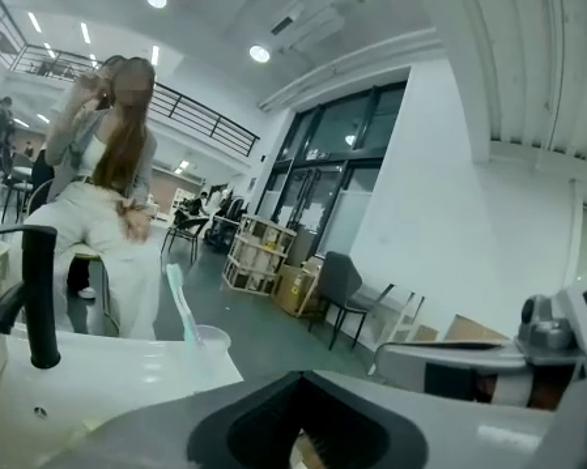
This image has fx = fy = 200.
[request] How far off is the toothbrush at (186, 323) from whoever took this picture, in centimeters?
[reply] 23.9 centimeters
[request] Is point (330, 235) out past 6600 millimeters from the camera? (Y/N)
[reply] N
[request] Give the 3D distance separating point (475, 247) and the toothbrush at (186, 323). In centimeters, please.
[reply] 227.1 centimeters
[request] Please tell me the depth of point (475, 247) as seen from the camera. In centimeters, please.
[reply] 149.8 centimeters
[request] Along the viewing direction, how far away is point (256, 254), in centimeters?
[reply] 223.7 centimeters
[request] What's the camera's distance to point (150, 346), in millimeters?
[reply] 247 millimeters
